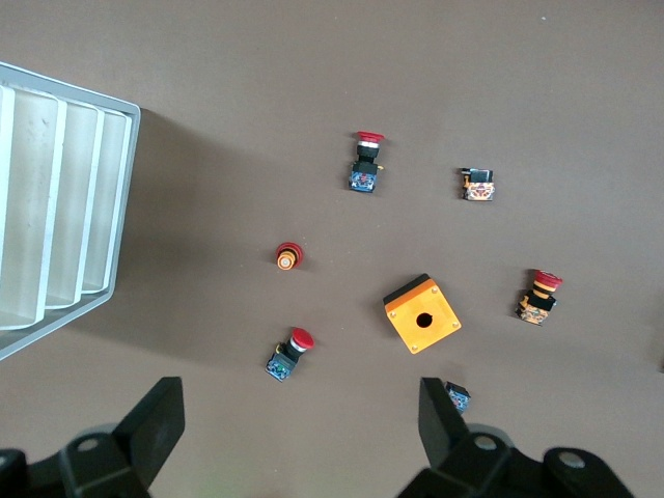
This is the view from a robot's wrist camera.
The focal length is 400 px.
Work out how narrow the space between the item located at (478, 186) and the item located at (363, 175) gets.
0.112 metres

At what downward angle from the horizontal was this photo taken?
78 degrees

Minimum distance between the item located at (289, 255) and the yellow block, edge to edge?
0.131 metres

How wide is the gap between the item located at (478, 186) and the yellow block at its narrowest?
0.118 metres

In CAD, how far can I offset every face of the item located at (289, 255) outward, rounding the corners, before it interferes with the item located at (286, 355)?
0.097 metres

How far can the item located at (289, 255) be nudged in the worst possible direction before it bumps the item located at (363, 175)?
0.112 metres

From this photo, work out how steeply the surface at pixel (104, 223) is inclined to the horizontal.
83 degrees

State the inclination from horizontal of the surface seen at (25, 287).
36 degrees

